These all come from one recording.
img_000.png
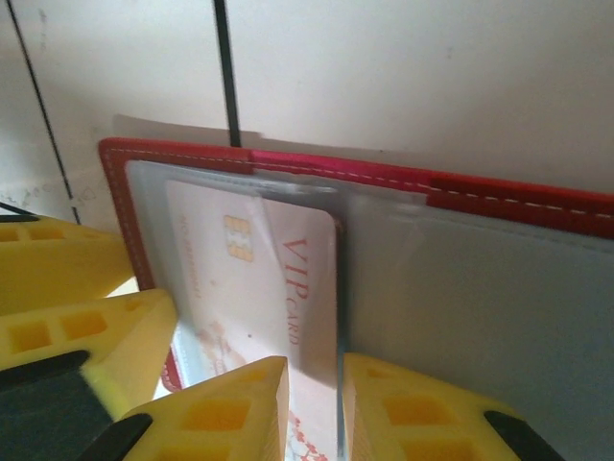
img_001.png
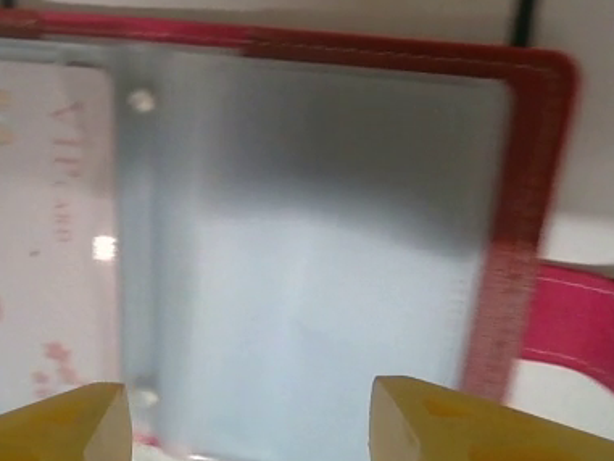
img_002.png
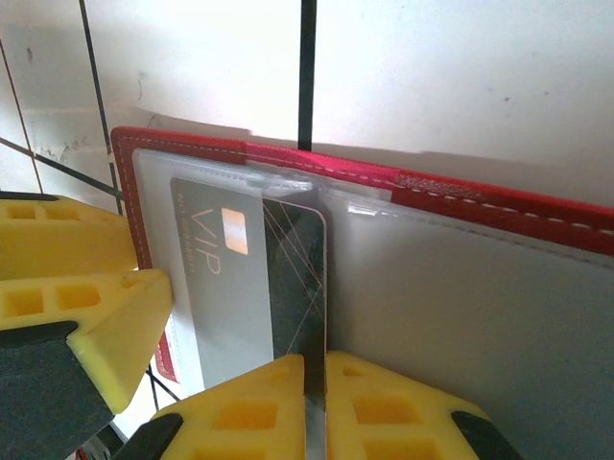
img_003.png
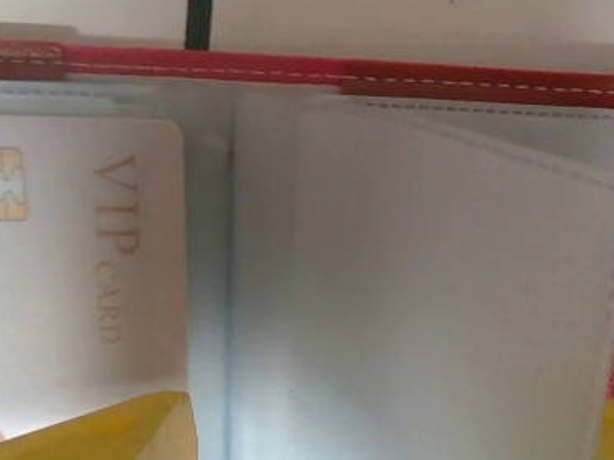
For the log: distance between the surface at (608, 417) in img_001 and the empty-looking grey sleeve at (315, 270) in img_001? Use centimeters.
6.9 cm
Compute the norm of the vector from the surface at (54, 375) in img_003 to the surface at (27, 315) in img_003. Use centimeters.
1.1 cm
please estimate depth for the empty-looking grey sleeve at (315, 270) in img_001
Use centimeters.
13.2 cm
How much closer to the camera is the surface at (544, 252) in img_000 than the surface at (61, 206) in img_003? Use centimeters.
3.7 cm
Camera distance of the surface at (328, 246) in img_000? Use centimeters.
8.2 cm
